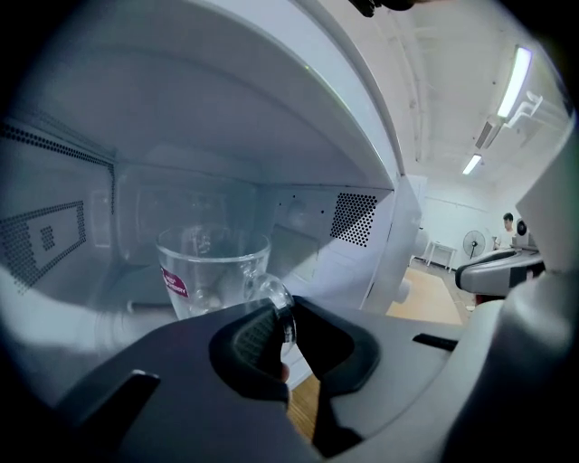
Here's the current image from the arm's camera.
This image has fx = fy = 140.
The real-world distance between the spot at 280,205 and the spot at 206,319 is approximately 22 cm.
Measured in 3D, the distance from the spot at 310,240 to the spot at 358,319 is 15 cm.
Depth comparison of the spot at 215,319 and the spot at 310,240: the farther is the spot at 310,240.
